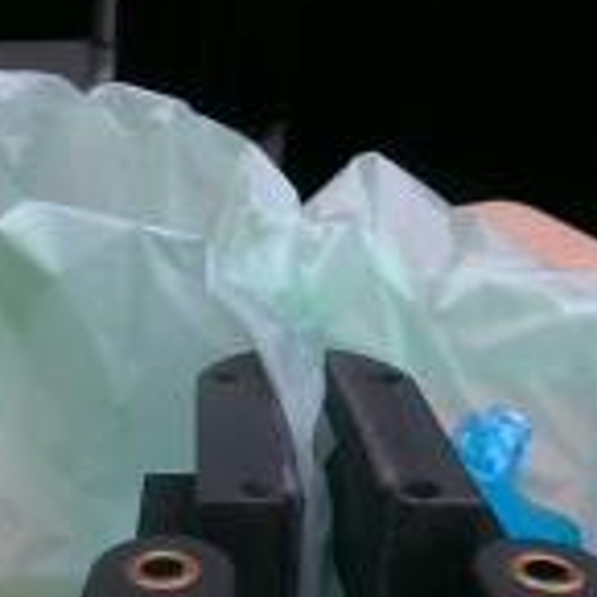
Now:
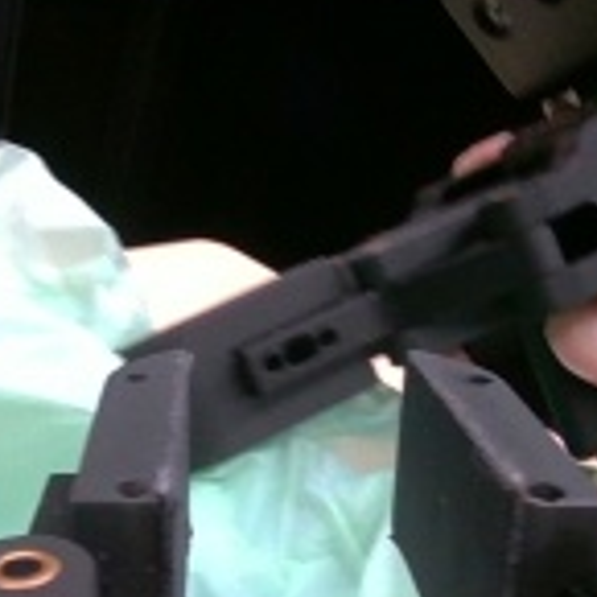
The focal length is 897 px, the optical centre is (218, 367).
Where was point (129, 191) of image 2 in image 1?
[412, 155]
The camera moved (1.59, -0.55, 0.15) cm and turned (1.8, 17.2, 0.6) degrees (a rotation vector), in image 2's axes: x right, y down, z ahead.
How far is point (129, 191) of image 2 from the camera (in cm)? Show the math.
Same point in image 1: (412, 155)
Lens distortion: small
Corrected for the turn = (412, 155) rotated by (-1.8, -17.2, -0.6) degrees = (137, 188)
Shift in x = 137 - 129 = 8 px, too small to triangulate
Depth ≈ 170.6 cm
